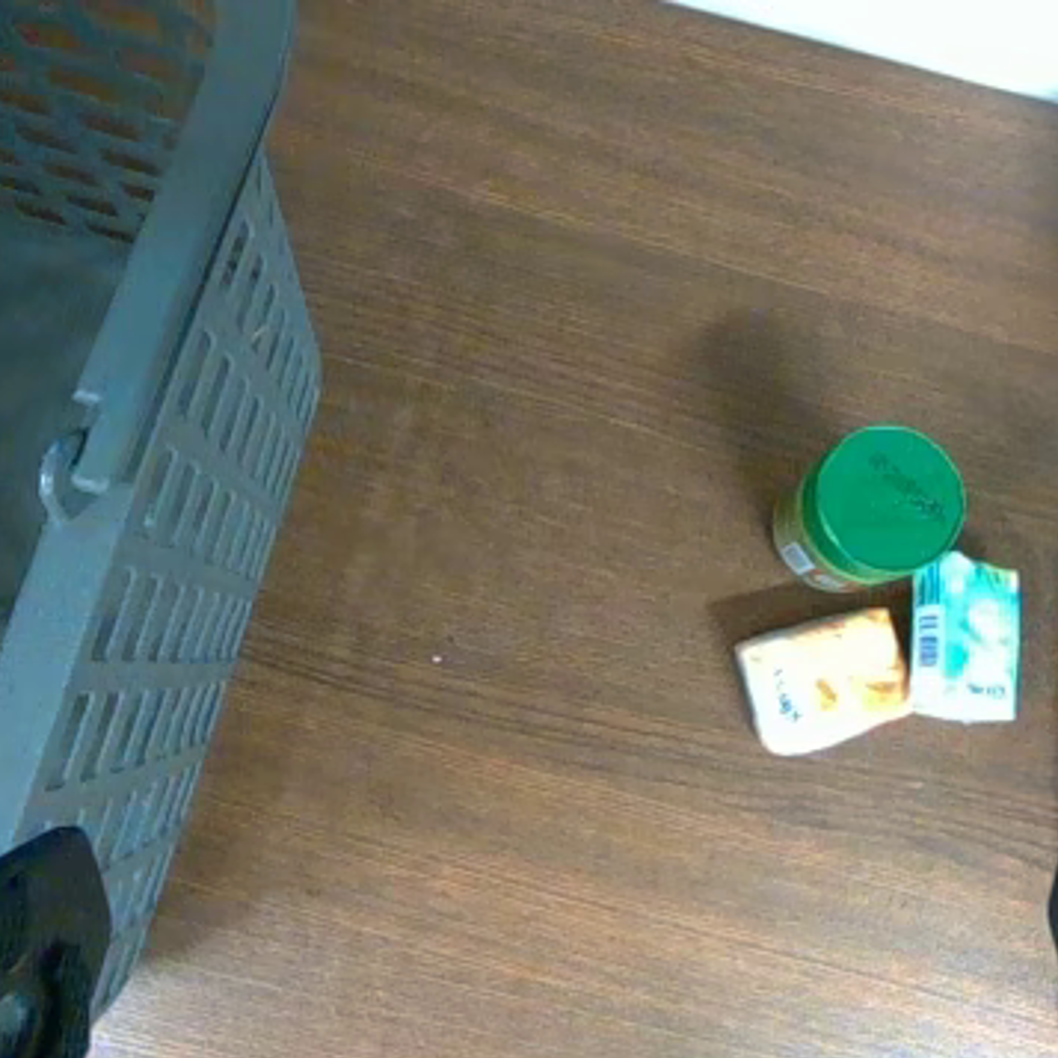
### What's the minimum gripper opening that fits around the small teal packet? Report lengths in cm.
Approximately 5.0 cm

### What is the real-world size of the small teal packet at its longest? Report lengths in cm.
Approximately 7.9 cm

### Along the viewing direction, how far away is the green-lidded jar? Report lengths in cm.
Approximately 42.0 cm

### Length of the straight line joining the green-lidded jar seen at (869, 517) and the small teal packet seen at (961, 683)? Report lengths in cm.
Approximately 10.0 cm

